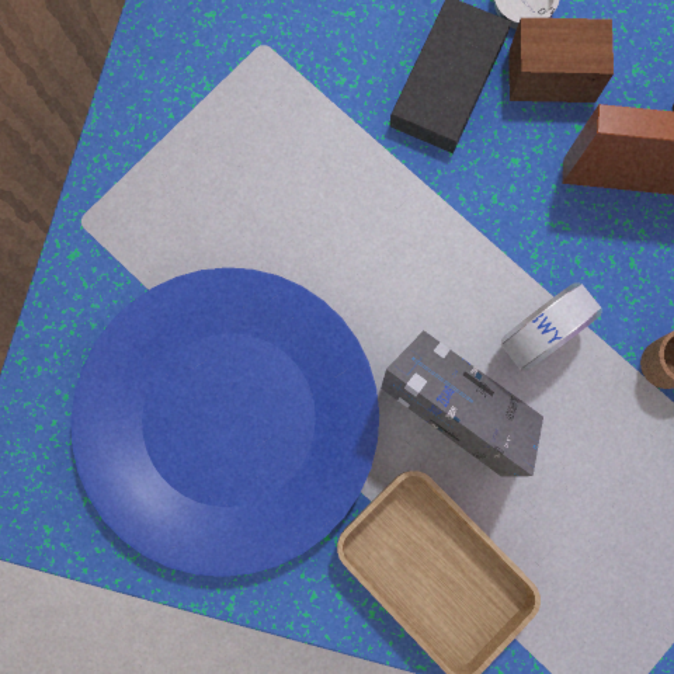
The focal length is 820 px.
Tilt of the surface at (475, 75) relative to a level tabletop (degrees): 0
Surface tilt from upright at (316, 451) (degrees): 74
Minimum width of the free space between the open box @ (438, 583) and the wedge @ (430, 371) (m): 0.040
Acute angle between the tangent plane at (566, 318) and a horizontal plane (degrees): 3
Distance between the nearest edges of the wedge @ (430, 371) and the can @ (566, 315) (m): 0.027
